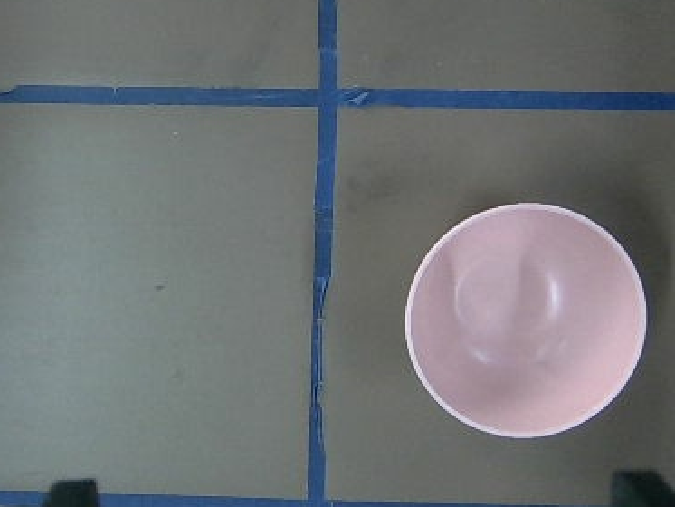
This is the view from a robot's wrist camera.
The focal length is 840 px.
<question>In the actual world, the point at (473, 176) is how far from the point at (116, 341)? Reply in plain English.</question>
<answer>Somewhere around 22.0 cm.</answer>
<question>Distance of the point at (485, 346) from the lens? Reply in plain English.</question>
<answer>It's 48.0 cm away.</answer>
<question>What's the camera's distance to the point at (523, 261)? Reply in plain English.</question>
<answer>It's about 47.2 cm away.</answer>
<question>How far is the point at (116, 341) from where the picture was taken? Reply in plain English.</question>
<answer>47.4 cm or so.</answer>
